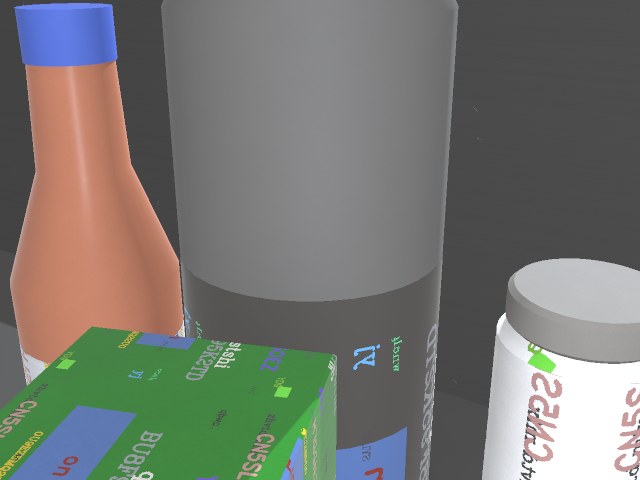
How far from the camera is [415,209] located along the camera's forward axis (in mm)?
211

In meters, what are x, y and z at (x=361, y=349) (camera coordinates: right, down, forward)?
(0.012, 0.032, 0.217)

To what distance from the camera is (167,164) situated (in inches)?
32.94

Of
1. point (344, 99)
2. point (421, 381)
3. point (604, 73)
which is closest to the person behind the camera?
point (344, 99)

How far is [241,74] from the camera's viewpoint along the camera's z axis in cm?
18.8

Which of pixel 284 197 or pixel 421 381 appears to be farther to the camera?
pixel 421 381

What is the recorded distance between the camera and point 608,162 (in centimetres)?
57.4

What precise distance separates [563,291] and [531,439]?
0.05 metres

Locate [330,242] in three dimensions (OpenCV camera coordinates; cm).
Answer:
(0.3, 0.1, 20.2)

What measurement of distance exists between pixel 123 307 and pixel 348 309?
8.4 cm

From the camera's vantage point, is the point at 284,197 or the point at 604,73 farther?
the point at 604,73

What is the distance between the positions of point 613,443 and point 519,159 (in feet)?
1.29

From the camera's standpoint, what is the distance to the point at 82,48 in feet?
0.75

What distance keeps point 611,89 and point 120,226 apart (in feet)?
1.43

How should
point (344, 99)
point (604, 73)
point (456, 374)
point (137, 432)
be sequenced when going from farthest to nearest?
point (456, 374) → point (604, 73) → point (344, 99) → point (137, 432)

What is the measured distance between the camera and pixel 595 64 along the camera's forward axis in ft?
1.82

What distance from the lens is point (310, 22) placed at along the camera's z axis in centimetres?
18.0

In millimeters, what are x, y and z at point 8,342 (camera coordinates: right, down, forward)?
(-212, 70, 500)

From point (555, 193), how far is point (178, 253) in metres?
0.45

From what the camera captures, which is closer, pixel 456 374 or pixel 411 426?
pixel 411 426

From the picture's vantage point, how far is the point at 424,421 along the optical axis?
24.9cm

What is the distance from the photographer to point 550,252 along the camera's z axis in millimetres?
622

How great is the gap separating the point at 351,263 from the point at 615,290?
111mm
